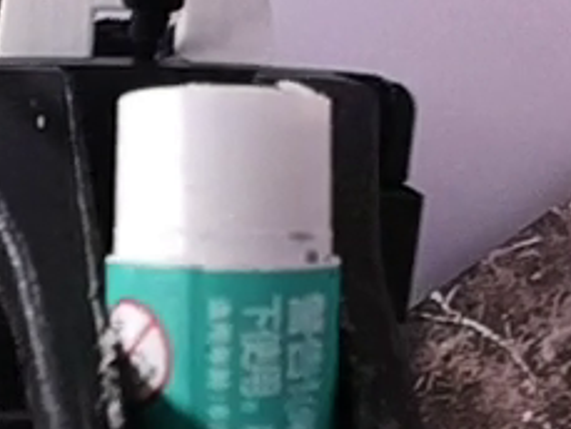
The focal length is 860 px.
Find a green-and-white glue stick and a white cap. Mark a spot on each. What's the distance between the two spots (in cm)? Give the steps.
Green-and-white glue stick: pixel (223, 265), depth ≈ 7.4 cm
White cap: pixel (223, 165), depth ≈ 7.4 cm
Difference across the image ≈ 0.9 cm
Depth difference = 7.4 - 7.4 = 0.0 cm
Straight-line distance = √(difference across the image² + depth difference²) = √(0.9² + 0.0²) = 0.9 cm
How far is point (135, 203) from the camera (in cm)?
7.8
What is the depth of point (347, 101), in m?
0.123
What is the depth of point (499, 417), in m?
0.523
